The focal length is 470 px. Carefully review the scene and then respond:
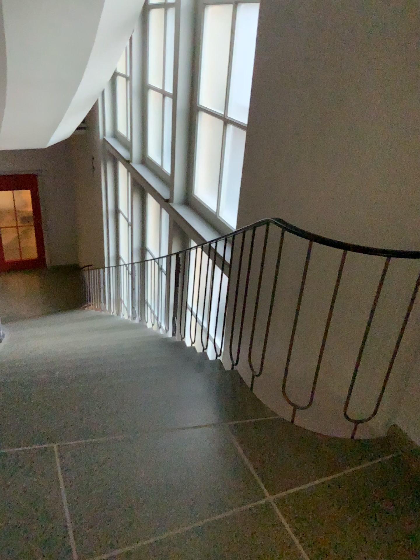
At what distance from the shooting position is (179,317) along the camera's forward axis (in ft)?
13.0

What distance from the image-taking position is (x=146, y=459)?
191 cm

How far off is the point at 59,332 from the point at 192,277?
1.61 meters

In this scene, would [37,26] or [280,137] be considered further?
[37,26]

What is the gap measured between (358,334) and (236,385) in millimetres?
667

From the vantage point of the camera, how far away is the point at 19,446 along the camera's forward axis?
1922 mm

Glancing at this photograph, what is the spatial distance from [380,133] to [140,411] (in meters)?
1.62

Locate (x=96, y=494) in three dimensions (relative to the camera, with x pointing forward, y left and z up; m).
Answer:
(1.75, 0.42, -0.83)

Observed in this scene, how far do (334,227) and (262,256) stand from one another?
392 mm

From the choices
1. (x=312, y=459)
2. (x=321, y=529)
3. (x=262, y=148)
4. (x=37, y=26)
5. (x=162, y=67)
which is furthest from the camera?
(x=162, y=67)

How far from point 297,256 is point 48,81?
3.67 m

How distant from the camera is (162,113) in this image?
4793mm

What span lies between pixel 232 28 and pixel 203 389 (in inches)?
122

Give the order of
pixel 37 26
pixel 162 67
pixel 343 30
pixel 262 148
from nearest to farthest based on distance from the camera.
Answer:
pixel 343 30 < pixel 262 148 < pixel 37 26 < pixel 162 67

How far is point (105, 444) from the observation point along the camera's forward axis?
1.97 meters

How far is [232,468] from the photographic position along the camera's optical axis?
74.9 inches

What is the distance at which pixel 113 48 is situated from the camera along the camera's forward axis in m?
4.58

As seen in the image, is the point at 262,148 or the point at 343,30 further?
the point at 262,148

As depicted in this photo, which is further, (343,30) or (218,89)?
(218,89)

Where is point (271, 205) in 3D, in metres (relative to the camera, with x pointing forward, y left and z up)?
(2.89, -0.38, 0.42)

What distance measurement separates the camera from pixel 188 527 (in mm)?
1662

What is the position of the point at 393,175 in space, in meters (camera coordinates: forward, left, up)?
(1.94, -0.77, 0.41)

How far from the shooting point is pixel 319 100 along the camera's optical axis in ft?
7.71
